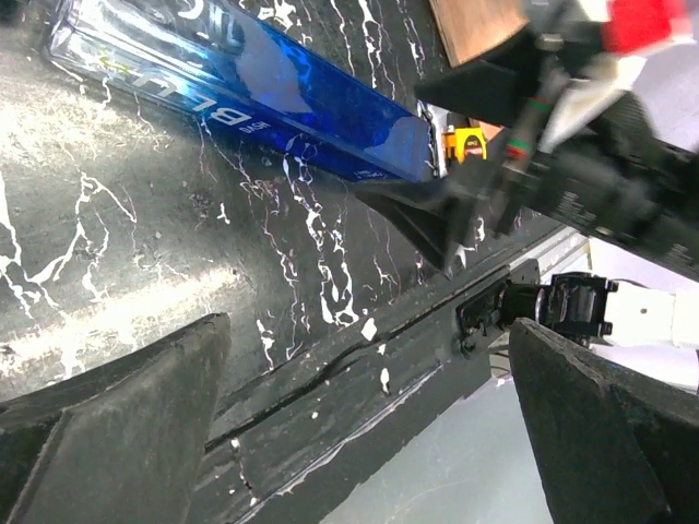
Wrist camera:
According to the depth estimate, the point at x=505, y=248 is 634 millimeters from the camera.
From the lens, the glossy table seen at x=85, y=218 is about 297 millimeters away.
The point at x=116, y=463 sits 86 millimeters from the camera.
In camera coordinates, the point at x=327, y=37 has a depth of 416 millimeters.
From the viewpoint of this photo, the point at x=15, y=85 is 272 millimeters away.
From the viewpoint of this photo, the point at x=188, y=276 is 341 millimeters away.
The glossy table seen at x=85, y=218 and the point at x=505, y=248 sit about 504 millimeters from each other.
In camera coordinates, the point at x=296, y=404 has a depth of 412 millimeters.
